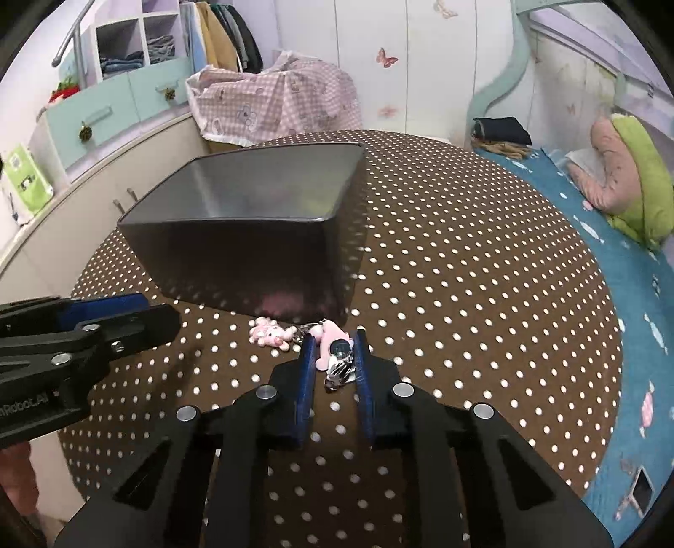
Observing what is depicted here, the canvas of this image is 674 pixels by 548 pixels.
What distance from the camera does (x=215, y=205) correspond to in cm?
10.9

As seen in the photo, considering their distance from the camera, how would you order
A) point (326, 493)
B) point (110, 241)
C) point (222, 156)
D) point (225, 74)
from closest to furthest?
1. point (326, 493)
2. point (222, 156)
3. point (110, 241)
4. point (225, 74)

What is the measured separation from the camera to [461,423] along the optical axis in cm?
6.3

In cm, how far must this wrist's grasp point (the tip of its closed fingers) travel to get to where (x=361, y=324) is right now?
2.2

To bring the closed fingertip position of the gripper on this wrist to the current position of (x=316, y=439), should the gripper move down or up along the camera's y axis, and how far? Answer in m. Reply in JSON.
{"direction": "down", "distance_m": 0.033}

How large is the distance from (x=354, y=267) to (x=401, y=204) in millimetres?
107

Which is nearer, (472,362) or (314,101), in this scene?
(472,362)

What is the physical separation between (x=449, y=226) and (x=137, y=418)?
0.842 ft

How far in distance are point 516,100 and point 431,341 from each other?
1.749 meters

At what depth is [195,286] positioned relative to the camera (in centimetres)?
14.2

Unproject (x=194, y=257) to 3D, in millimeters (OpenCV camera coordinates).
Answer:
(-71, -12, 120)

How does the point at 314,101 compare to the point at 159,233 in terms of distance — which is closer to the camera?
the point at 159,233

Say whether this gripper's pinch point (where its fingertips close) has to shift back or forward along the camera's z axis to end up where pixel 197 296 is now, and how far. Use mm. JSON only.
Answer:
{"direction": "forward", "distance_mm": 22}

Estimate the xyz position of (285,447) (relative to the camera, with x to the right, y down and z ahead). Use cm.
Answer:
(-1.3, 4.7, 6.3)

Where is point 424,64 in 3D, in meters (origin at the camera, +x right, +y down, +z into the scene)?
(0.526, -1.234, 1.037)

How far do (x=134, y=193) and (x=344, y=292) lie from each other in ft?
3.013

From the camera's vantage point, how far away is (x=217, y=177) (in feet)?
0.449

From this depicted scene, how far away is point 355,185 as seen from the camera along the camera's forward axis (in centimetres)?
12.2

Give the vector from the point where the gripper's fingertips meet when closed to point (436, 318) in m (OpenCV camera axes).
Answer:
(0.057, -0.015, 0.007)

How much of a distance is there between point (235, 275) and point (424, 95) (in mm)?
1635

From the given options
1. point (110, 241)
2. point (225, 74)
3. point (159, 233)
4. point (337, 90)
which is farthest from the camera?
point (337, 90)

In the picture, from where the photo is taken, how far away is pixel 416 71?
1.083 meters

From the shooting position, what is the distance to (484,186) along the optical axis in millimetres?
240

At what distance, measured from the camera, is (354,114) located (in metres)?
1.191

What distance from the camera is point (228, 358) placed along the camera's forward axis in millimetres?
131

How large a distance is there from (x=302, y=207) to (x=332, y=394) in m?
0.084

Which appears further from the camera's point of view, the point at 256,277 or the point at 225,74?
the point at 225,74
